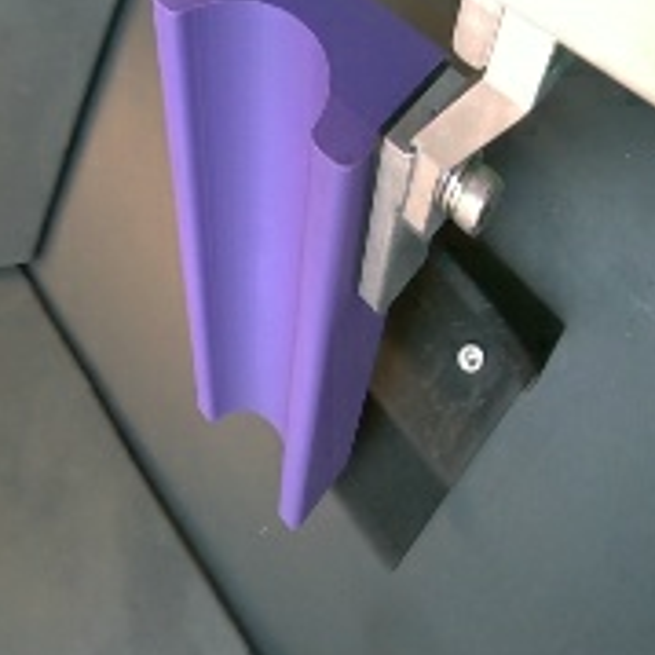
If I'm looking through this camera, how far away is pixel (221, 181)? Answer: 0.160 m
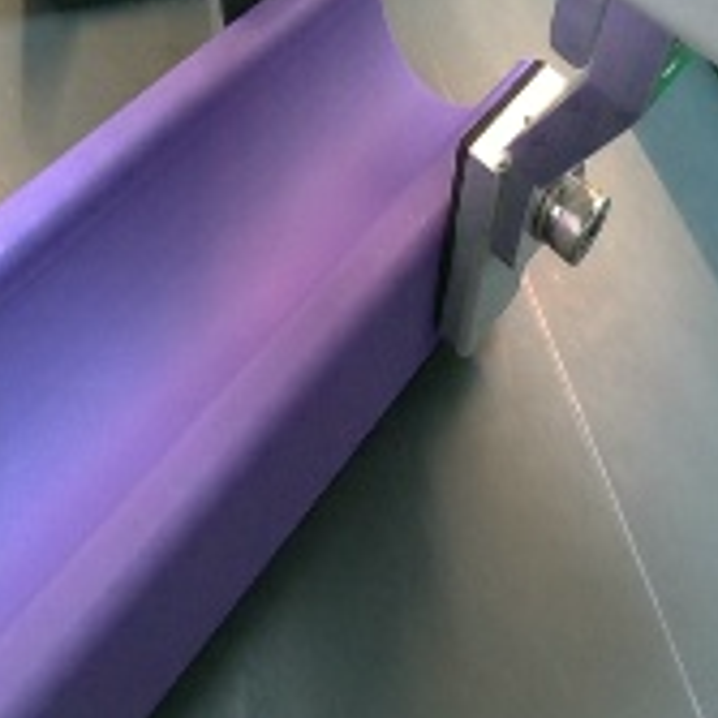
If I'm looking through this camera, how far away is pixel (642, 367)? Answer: 0.148 m
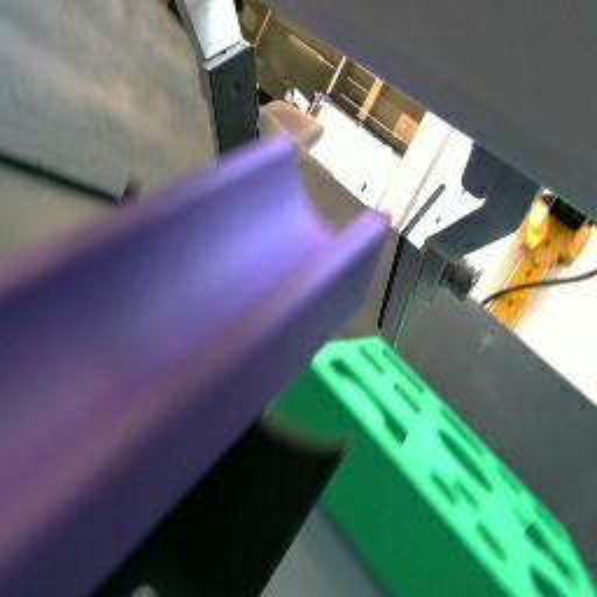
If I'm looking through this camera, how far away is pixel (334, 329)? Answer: 0.135 m
